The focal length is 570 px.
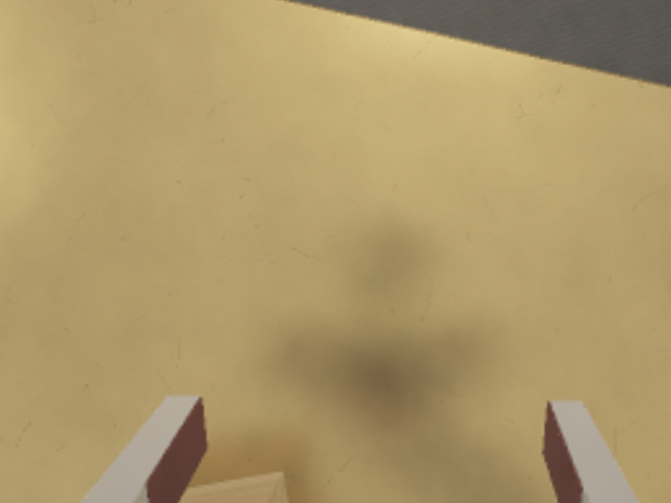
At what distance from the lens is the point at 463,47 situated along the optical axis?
0.25m

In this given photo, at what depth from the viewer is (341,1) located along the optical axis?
110.8 cm

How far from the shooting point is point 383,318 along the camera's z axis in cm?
25.3

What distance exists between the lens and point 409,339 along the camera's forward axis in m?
0.25

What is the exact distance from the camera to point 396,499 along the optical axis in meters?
0.25

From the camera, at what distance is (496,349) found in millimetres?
247
